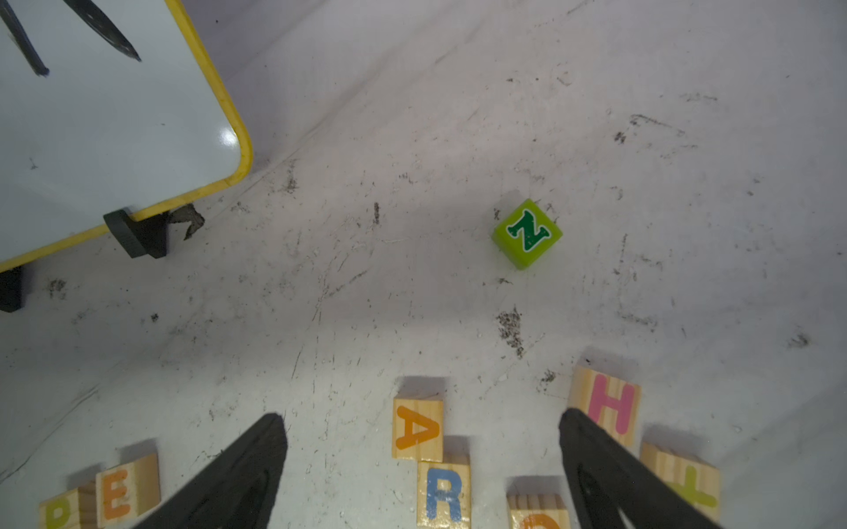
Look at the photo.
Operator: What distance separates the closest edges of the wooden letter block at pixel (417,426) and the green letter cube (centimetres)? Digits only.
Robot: 8.7
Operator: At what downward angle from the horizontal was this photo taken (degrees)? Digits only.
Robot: 77
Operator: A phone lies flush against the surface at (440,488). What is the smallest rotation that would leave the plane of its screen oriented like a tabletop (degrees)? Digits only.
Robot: 1
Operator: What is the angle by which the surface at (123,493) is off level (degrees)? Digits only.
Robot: 1
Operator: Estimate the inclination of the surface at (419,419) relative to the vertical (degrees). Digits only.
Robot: 89
